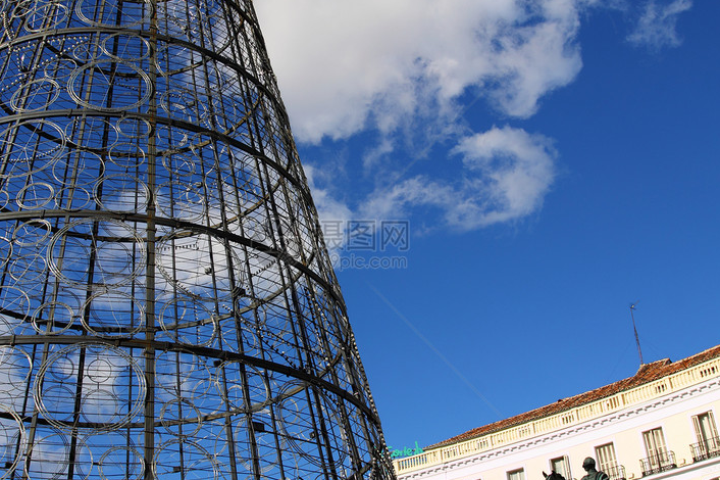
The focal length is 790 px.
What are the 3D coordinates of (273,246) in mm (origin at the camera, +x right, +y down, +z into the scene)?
(-1844, 142, 16754)

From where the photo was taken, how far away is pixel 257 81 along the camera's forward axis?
19.9 meters

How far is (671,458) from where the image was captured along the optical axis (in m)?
34.5

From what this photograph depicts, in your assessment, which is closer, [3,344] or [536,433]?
[3,344]

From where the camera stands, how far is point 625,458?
35908 mm

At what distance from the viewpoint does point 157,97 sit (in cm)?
1707

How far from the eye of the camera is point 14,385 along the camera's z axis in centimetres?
1402

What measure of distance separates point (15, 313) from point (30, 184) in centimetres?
474

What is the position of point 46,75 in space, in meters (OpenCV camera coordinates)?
(-7.26, -3.81, 17.99)

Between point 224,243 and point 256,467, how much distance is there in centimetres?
450

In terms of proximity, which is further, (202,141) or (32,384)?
(202,141)

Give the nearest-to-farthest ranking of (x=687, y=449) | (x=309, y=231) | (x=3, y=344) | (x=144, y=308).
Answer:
(x=3, y=344) → (x=144, y=308) → (x=309, y=231) → (x=687, y=449)

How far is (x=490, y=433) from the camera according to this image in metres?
40.5

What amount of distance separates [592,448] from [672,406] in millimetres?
4153

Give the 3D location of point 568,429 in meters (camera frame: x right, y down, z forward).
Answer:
(9.90, 9.00, 37.78)

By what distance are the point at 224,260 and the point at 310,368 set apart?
316 cm

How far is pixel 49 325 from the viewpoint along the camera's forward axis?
528 inches

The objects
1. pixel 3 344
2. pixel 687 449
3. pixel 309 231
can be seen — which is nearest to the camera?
pixel 3 344

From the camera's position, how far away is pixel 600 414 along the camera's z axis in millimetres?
37269

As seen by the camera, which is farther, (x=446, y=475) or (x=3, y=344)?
(x=446, y=475)

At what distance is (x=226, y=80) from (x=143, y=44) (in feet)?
7.03

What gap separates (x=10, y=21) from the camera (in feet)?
61.3

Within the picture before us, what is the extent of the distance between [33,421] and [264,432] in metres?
3.87
